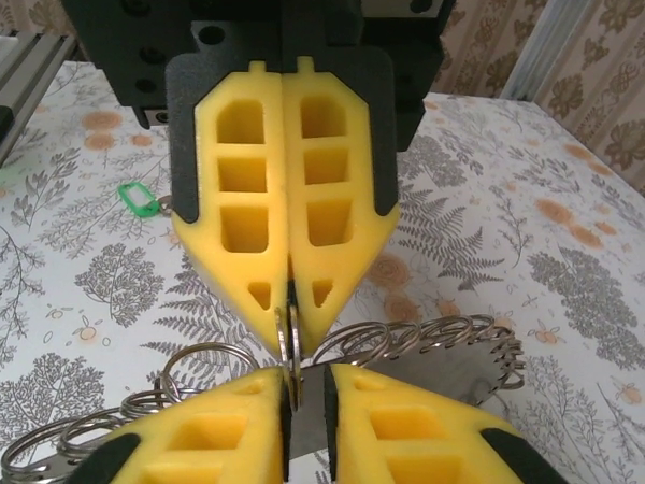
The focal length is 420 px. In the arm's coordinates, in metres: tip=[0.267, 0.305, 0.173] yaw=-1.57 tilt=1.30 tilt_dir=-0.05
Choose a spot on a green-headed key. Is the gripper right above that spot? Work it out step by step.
Green-headed key: pixel (142, 197)
Going straight down, the gripper lands at: (309, 385)
Gap right in the picture ≈ -0.113 m
Gap up in the picture ≈ 0.244 m
Picture right, in the arm's axes = (cos(yaw), sin(yaw)) = (cos(-1.57), sin(-1.57)) = (0.001, -1.000)
Picture up, in the arm's axes = (-sin(yaw), cos(yaw)) = (1.000, 0.001)
Move = gap right * picture right + gap up * picture up = -0.113 * (0.001, -1.000) + 0.244 * (1.000, 0.001) = (0.244, 0.113) m
Goal = tip + move = (0.267, 0.305) + (0.244, 0.113) = (0.511, 0.418) m
Distance to move = sqrt(0.244^2 + 0.113^2) = 0.269 m
Lined up (within 0.02 m)? 0.269 >= 0.02, so no
